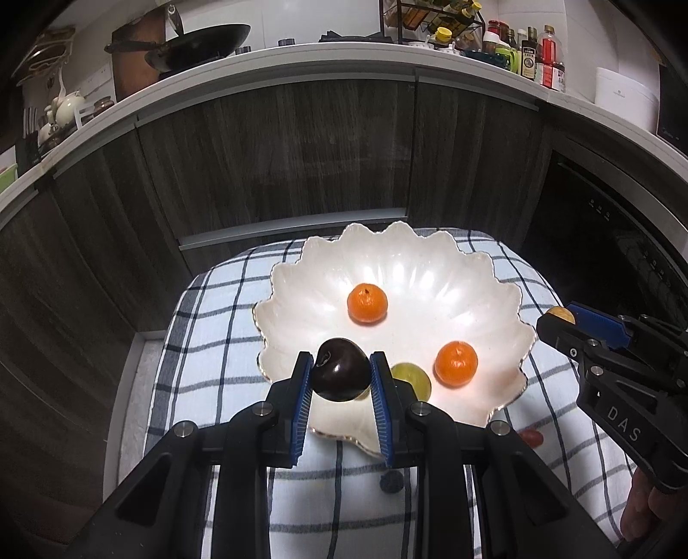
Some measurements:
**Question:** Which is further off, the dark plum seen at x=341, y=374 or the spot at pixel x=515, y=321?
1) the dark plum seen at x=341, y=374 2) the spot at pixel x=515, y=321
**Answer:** 2)

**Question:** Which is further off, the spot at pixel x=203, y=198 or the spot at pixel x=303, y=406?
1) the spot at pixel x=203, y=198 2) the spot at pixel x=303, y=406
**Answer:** 1)

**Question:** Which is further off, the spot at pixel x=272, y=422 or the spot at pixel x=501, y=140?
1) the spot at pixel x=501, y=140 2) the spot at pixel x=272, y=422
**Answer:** 1)

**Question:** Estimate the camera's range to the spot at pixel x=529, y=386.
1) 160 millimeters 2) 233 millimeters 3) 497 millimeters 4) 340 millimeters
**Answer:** 2)

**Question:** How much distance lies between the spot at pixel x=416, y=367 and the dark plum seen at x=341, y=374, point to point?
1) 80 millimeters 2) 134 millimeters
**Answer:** 2)

